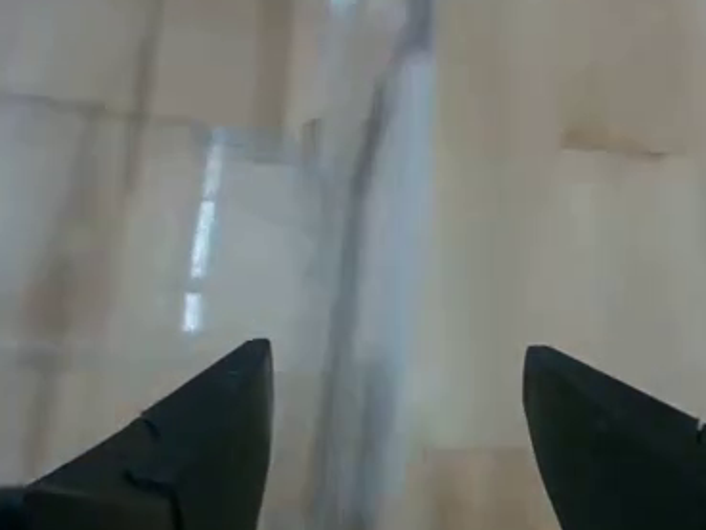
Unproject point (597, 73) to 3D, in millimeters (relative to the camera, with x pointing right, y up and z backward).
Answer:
(83, 65, -210)

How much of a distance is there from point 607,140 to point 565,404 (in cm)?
13.8

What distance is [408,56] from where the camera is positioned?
207 millimetres

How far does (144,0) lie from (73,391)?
13.0 centimetres

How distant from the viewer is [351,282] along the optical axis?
0.182 metres

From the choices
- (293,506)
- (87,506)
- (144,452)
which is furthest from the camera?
(293,506)

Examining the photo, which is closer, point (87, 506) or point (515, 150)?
point (87, 506)

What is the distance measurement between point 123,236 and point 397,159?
86 millimetres

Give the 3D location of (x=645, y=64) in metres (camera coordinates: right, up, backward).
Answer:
(0.101, 0.069, -0.212)

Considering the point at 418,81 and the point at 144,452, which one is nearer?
the point at 144,452

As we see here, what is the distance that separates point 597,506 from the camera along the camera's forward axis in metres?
0.081

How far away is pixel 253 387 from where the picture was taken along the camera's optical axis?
87 mm

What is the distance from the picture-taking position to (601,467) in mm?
80

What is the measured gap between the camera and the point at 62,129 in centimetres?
19.1

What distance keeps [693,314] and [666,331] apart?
0.011m

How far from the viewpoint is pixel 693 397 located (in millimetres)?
178

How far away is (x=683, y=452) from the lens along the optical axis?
0.223ft

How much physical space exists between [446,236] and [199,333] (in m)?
0.078

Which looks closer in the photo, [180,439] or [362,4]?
[180,439]

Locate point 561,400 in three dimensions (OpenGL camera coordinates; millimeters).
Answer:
(30, -20, -90)

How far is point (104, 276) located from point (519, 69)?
5.84 inches

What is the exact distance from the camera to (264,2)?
0.688 feet

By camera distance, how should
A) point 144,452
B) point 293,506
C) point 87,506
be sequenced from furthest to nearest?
point 293,506
point 144,452
point 87,506
